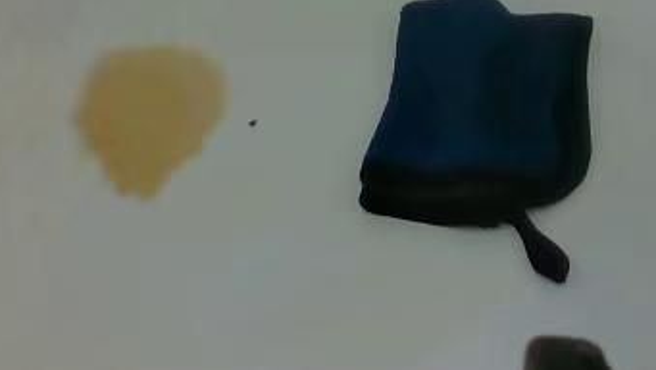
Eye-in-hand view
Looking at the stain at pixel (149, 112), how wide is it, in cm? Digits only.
7.6
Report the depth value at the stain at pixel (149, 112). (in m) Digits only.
0.619
